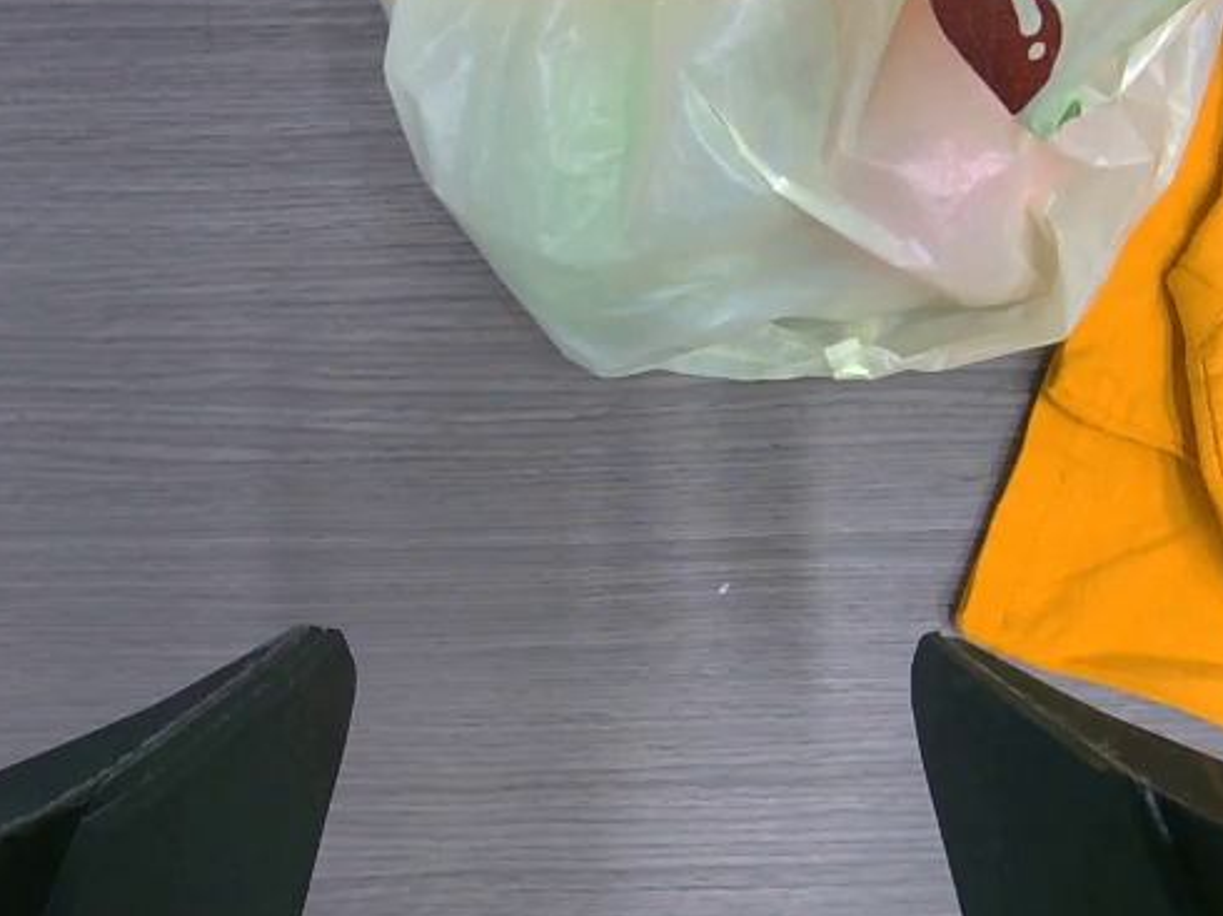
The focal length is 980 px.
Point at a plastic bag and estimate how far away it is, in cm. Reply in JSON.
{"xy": [717, 143], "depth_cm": 19.5}
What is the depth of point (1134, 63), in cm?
20.0
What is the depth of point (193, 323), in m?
0.287
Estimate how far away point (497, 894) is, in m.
0.282
